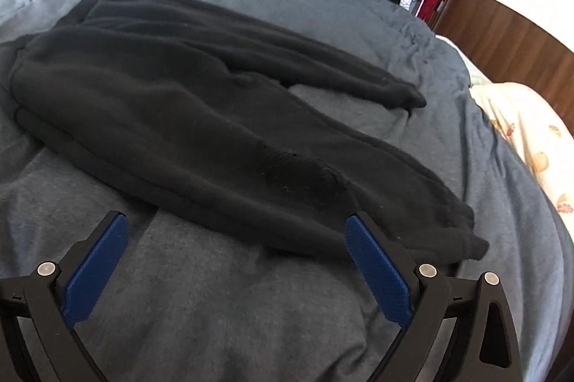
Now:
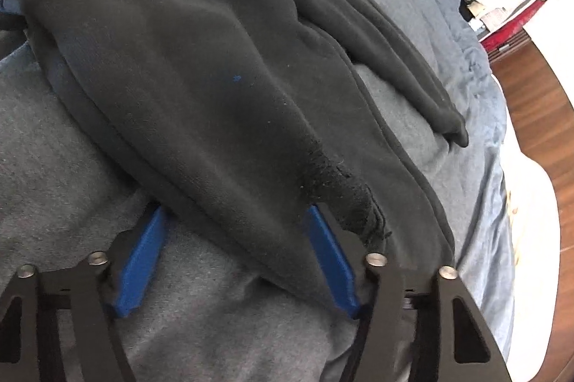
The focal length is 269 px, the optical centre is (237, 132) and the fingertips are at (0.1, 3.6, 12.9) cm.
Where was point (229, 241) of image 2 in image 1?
[223, 223]
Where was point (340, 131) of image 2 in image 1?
[285, 132]
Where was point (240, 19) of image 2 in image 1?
[186, 87]
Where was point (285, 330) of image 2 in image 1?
[299, 284]
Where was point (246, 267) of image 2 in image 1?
[246, 241]
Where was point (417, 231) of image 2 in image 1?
[389, 179]
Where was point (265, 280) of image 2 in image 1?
[268, 248]
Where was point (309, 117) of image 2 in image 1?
[254, 130]
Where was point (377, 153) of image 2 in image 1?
[324, 137]
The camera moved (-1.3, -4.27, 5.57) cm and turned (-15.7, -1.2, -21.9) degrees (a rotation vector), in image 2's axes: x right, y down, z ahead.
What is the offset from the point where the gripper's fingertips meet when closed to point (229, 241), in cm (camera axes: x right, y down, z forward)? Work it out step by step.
In image 1: (223, 223)
Lens distortion: small
Without the rotation = (223, 223) rotated by (15.7, 1.2, 21.9) degrees = (211, 138)
Disparity in y = 138 − 241 = -103 px
Pixels from centre = 138 − 132 = 6 px
Depth = (focal length × move down − pixels from centre × move ahead) / disparity = (269 × (-4.27) − 6 × 5.57) / (-103) = (-1148.63 − 33.42) / (-103) = -1182.05 / (-103) = 11.5 cm
Right of the camera ≈ -0.4 cm
Down from the camera ≈ 5.0 cm
From the fingertips = (right, down, depth) − fingertips = (-0.4, 5.0, 11.5) − (0.1, 3.6, 12.9) = (-0.5, 1.4, -1.4) cm
Is that point where the fingertips would close? yes
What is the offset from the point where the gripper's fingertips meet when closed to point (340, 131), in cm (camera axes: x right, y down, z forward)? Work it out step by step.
In image 1: (285, 132)
Lens distortion: small
Without the rotation = (285, 132) rotated by (15.7, 1.2, 21.9) degrees = (303, 78)
Disparity in y = 78 − 131 = -53 px
Pixels from centre = 78 − 132 = -54 px
Depth = (focal length × move down − pixels from centre × move ahead) / disparity = (269 × (-4.27) − (-54) × 5.57) / (-53) = (-1148.63 − (-300.78)) / (-53) = -847.85 / (-53) = 16.0 cm
Right of the camera ≈ 6.5 cm
Down from the camera ≈ -0.1 cm
From the fingertips = (right, down, depth) − fingertips = (6.5, -0.1, 16.0) − (0.1, 3.6, 12.9) = (6.4, -3.7, 3.1) cm
Is that point where the fingertips would close? no
